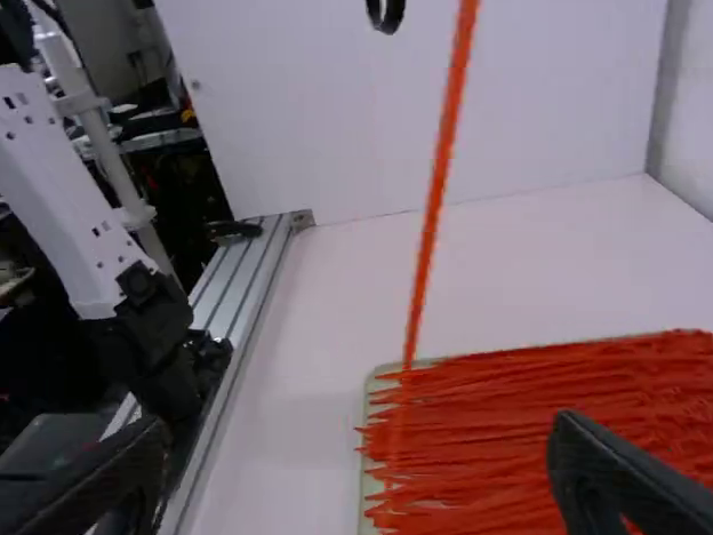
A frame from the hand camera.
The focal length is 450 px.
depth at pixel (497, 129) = 767 millimeters
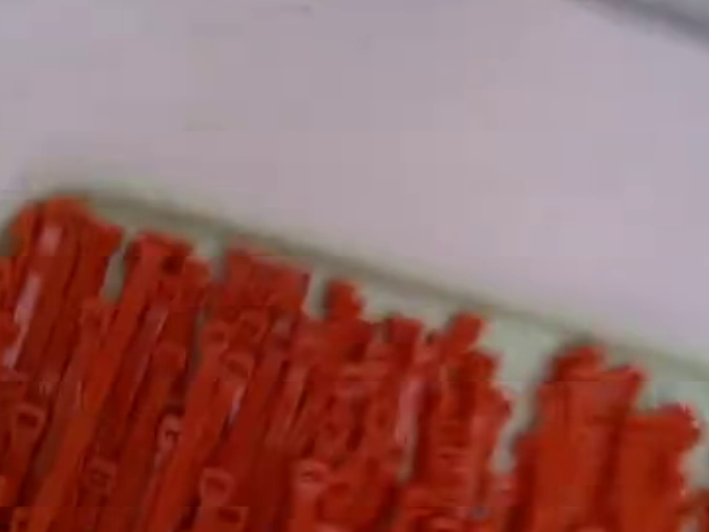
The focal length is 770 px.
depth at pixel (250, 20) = 258 millimeters
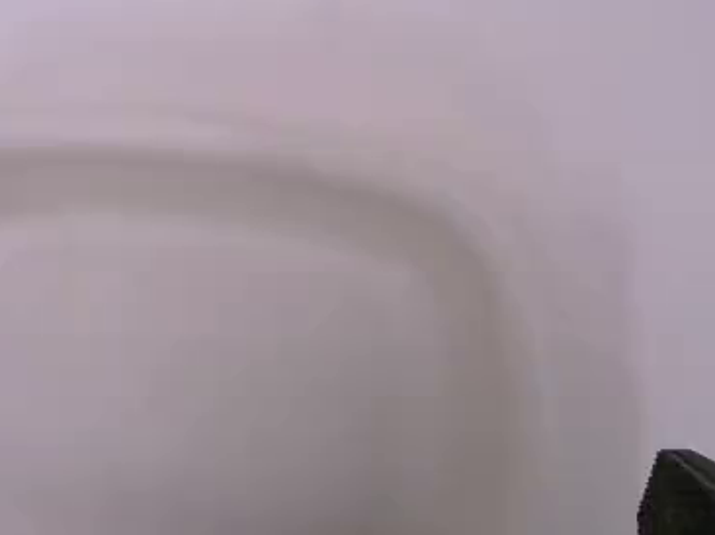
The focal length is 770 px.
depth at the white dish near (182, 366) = 224 millimeters
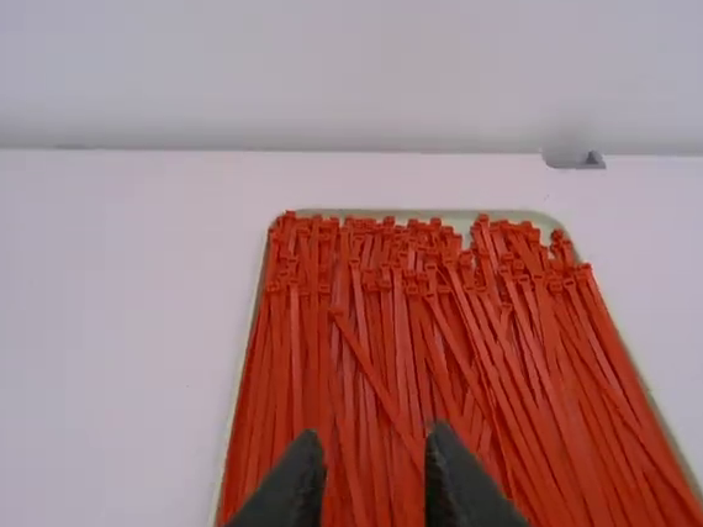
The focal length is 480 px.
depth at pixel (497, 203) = 467 millimeters
